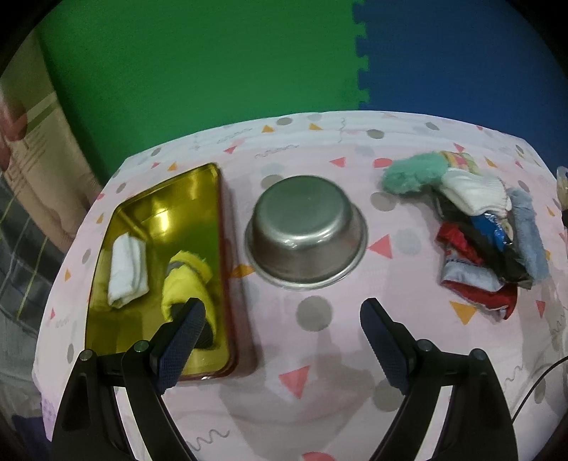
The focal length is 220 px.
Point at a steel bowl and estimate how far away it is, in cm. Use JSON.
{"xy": [305, 227], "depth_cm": 18.0}
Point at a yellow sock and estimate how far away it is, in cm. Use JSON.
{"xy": [188, 280], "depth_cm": 17.2}
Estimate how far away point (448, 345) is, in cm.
13.2
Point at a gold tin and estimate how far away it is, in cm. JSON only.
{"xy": [149, 199], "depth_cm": 26.4}
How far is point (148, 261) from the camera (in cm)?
24.2
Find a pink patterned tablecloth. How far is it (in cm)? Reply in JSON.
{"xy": [320, 355], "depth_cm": 15.6}
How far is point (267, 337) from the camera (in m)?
0.17
